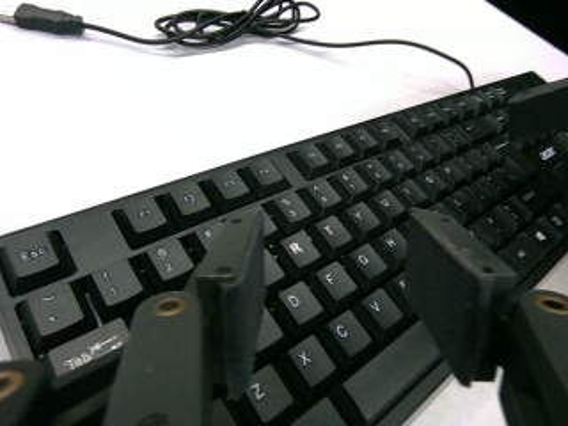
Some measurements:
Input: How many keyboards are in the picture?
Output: There is one keyboard.
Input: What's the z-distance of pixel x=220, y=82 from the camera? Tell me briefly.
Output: It's 0.251 meters away.
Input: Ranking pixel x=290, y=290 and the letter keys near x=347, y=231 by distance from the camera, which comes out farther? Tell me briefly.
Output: the letter keys near x=347, y=231
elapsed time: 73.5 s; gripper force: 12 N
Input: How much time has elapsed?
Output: The elapsed time is 73.5 s.
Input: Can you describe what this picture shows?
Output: A black computer keyboard with a coiled USB cable lies on a white surface, with dark gripper fingers in the foreground.
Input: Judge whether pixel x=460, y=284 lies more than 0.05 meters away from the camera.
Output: Yes.
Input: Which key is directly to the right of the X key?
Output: The C key.
